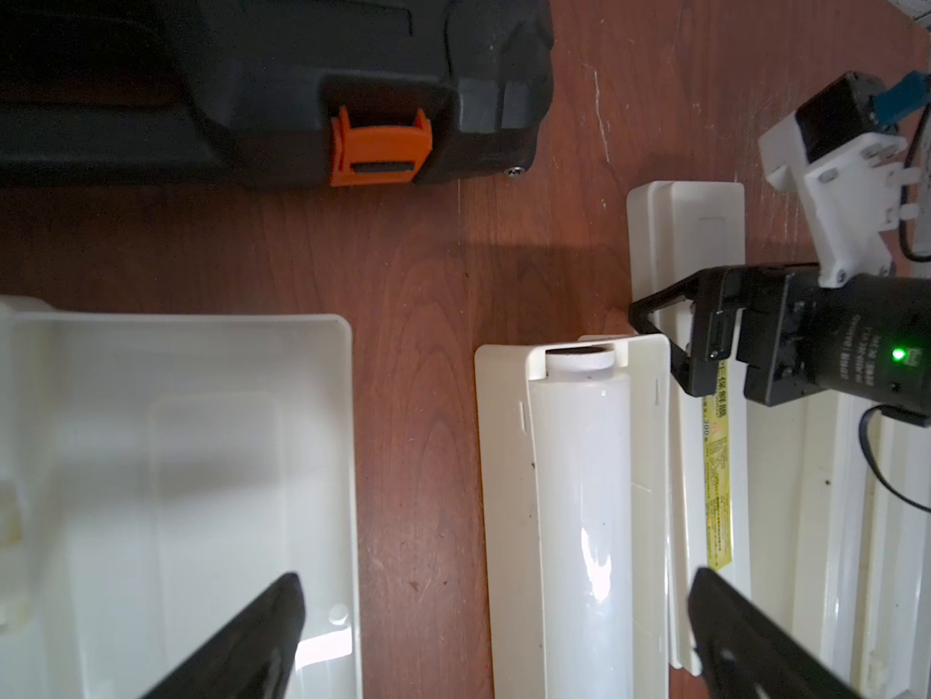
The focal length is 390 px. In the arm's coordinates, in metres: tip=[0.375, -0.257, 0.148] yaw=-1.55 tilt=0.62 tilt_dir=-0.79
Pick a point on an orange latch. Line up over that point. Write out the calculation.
Orange latch: pixel (380, 151)
Going straight down, the gripper lands at: (391, 442)
Offset right in the image ≈ -0.015 m
Offset up in the image ≈ 0.116 m
Image right, in the arm's axes = (cos(yaw), sin(yaw)) = (cos(-1.55), sin(-1.55)) = (0.021, -1.000)
Image up, in the arm's axes = (-sin(yaw), cos(yaw)) = (1.000, 0.021)
Move = offset right × image right + offset up × image up = -0.015 × (0.021, -1.000) + 0.116 × (1.000, 0.021) = (0.116, 0.017) m
New position = tip + move = (0.375, -0.257) + (0.116, 0.017) = (0.491, -0.240) m
Distance to move = √(0.116² + 0.017²) = 0.117 m
Lined up before moving (within 0.02 m)? 0.117 ≥ 0.02, so no
